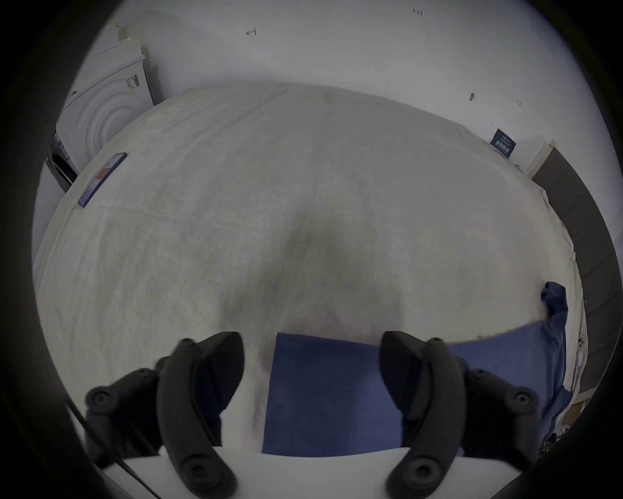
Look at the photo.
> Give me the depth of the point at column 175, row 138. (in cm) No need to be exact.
It's roughly 25 cm from the lens.
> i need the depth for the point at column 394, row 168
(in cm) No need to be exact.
I'd estimate 22 cm.
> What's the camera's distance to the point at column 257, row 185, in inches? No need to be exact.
The camera is 7 in from the point at column 257, row 185.
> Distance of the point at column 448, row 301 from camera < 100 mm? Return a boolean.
False
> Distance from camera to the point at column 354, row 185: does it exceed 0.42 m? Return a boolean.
False
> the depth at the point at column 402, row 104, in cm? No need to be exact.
Somewhere near 51 cm.
